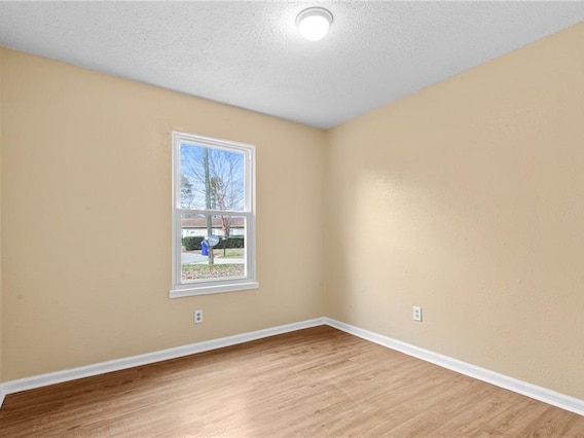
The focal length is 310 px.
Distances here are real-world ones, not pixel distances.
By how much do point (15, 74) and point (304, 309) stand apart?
353 cm

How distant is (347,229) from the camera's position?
380cm

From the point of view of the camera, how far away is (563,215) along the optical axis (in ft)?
7.09

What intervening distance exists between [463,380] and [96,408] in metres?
2.67

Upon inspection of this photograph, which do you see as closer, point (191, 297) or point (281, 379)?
point (281, 379)

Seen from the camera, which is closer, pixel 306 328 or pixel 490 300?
pixel 490 300

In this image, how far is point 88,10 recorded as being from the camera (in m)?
1.89

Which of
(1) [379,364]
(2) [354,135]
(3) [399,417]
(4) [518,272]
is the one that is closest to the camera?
(3) [399,417]

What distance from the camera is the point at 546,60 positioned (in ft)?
7.41

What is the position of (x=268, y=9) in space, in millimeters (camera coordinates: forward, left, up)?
(1923, 146, 1292)

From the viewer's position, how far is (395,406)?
212cm

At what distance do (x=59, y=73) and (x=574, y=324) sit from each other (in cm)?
413

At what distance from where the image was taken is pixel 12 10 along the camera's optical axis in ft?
6.11

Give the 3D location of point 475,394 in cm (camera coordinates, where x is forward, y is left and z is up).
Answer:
(229, -131, -125)

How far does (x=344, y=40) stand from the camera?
2.25 m

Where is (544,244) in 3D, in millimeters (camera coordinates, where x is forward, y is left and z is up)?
(2241, -1747, -174)

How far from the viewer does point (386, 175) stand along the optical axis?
3.36m

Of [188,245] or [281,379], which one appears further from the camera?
[188,245]

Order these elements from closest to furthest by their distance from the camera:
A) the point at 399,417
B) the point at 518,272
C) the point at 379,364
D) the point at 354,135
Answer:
1. the point at 399,417
2. the point at 518,272
3. the point at 379,364
4. the point at 354,135

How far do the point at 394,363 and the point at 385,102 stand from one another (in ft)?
8.39

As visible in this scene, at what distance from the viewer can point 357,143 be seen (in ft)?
12.1

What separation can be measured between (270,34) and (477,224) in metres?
2.16

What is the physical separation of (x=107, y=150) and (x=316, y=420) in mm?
2595
